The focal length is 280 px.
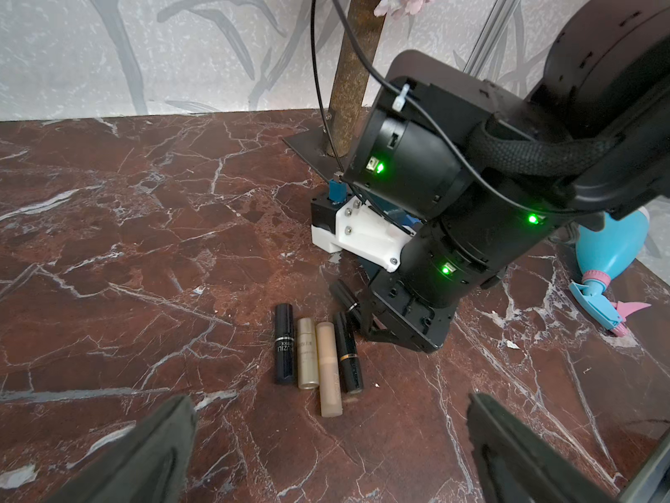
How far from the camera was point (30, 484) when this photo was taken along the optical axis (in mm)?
201

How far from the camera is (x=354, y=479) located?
0.247m

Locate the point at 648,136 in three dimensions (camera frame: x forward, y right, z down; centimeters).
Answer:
(10.1, 11.0, -3.8)

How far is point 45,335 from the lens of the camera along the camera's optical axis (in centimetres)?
25.8

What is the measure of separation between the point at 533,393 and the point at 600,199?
0.987 feet

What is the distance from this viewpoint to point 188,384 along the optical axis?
0.260 metres

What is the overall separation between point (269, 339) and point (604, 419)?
394 millimetres

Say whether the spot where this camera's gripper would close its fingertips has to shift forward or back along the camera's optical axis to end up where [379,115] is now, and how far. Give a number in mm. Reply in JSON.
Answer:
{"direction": "forward", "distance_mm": 43}

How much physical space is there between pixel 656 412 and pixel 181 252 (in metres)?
0.608

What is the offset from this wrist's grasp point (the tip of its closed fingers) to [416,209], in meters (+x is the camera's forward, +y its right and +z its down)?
(0.065, 0.048, -0.072)

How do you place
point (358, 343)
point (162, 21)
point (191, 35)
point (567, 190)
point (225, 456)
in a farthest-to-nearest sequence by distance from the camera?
1. point (191, 35)
2. point (162, 21)
3. point (358, 343)
4. point (225, 456)
5. point (567, 190)

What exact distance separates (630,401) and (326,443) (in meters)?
0.381

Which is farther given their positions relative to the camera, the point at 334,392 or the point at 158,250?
the point at 158,250

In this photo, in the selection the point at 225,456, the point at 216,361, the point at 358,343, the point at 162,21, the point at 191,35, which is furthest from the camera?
the point at 191,35

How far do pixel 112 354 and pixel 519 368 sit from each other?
445mm

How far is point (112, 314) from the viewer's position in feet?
0.925

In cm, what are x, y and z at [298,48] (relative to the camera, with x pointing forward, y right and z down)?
(56.2, -7.4, -38.3)

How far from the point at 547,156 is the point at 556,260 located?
0.469 m

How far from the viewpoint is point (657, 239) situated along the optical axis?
0.567 metres

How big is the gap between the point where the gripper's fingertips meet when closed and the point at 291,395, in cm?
20.1

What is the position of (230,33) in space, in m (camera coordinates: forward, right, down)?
(0.493, -0.185, -0.362)

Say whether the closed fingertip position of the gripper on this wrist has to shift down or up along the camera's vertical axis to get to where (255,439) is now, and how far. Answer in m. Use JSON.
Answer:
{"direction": "down", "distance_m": 0.105}

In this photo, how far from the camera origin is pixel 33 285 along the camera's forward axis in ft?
0.924

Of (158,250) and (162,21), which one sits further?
(162,21)

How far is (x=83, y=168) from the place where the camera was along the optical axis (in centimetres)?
38.5

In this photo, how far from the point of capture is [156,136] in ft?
1.502

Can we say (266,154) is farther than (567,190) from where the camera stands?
Yes
